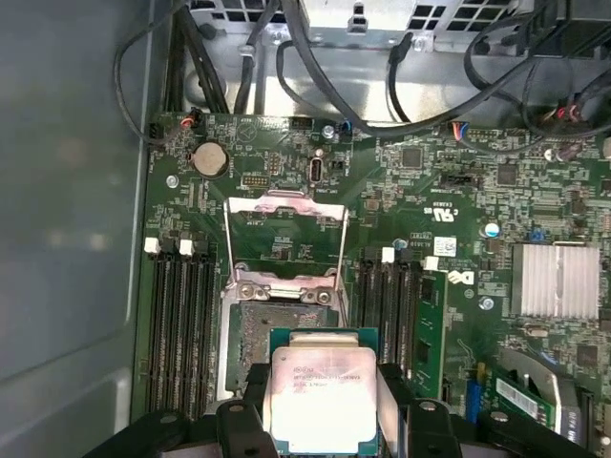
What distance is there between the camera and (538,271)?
214 millimetres

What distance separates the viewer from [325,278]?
22.4cm

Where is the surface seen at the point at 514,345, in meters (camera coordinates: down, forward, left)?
(0.067, 0.224, -0.126)

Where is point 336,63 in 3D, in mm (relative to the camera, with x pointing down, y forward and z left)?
(-112, 248, -22)

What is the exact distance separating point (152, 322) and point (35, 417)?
0.080 meters

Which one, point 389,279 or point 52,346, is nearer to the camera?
point 52,346

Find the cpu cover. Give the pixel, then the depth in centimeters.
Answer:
(284, 200), 23.0 centimeters

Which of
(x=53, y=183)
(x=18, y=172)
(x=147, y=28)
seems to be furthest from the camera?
(x=147, y=28)

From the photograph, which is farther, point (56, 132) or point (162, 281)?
point (162, 281)

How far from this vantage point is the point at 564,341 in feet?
0.733

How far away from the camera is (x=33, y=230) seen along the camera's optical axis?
5.69 inches

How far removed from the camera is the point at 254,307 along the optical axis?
224 millimetres

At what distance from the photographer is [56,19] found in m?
0.149

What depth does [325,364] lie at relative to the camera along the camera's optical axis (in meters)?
0.155

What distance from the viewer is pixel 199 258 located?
0.223 m

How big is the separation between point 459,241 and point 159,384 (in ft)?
0.658

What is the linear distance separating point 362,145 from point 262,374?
0.488 ft

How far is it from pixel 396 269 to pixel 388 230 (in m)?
0.024
